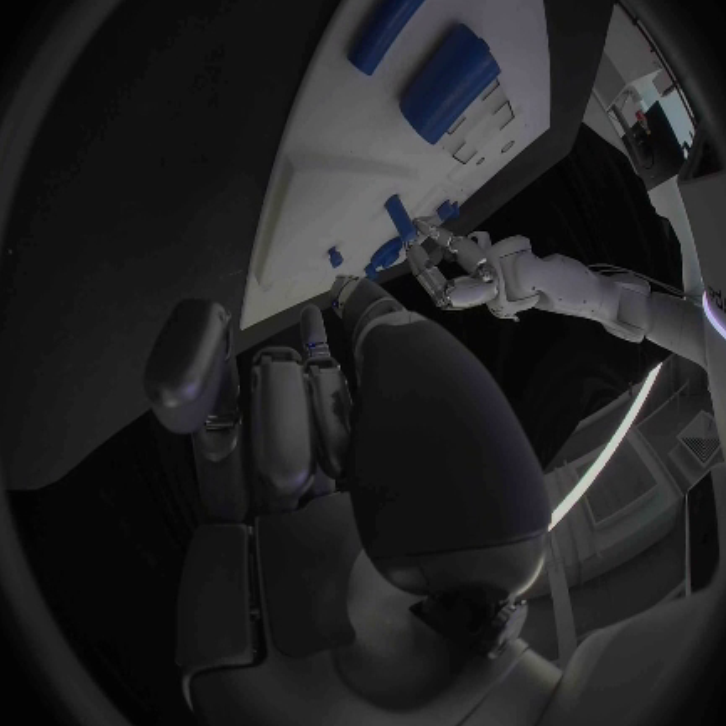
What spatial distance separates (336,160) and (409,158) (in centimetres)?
8.4

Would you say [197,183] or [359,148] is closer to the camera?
[197,183]

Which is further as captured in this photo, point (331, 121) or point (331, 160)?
point (331, 160)

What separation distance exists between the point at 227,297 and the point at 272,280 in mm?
55

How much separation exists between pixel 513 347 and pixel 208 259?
97.2 centimetres

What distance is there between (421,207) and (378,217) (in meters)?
0.106

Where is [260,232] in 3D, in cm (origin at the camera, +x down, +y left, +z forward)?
(-7.6, 7.5, 14.4)

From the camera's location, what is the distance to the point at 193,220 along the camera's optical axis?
102 millimetres

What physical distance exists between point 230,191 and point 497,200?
2.129 feet

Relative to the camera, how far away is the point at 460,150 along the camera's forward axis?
153 mm

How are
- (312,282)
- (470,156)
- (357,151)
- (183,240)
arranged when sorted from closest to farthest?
(183,240) → (357,151) → (470,156) → (312,282)

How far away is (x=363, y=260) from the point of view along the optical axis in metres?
0.331

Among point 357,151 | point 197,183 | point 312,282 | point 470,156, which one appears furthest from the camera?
point 312,282

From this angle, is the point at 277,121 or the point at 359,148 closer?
the point at 277,121

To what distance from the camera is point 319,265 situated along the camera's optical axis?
22.3 cm

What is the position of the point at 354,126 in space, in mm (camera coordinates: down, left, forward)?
(-116, 6, 109)

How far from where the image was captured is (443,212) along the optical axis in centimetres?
29.3

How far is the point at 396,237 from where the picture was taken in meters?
0.329

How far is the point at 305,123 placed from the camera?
90 millimetres

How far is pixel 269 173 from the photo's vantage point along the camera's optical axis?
11.3 centimetres

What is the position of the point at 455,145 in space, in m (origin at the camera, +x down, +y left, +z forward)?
(-0.151, -0.079, 0.149)

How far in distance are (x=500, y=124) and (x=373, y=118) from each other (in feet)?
0.443

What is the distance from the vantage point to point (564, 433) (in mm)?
872
